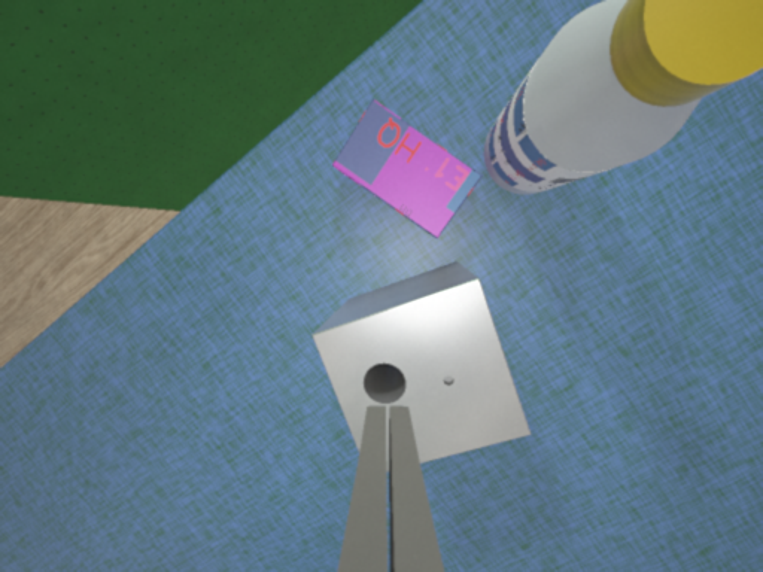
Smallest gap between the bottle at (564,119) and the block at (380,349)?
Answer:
1.9 in
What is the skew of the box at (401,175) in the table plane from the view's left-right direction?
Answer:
34 degrees
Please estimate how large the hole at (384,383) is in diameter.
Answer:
0.7 in
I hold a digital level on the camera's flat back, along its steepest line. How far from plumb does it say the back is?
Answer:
79 degrees
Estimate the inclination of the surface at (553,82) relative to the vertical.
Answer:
24 degrees
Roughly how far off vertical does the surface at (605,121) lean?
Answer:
24 degrees
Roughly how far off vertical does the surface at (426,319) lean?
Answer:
90 degrees
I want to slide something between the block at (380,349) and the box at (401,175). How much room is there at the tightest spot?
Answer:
0.7 in
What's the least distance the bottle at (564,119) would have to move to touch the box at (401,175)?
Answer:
0.3 in
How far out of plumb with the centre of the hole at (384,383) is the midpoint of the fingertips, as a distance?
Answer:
0.6 in
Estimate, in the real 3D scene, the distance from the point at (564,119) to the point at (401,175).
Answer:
3.5 in
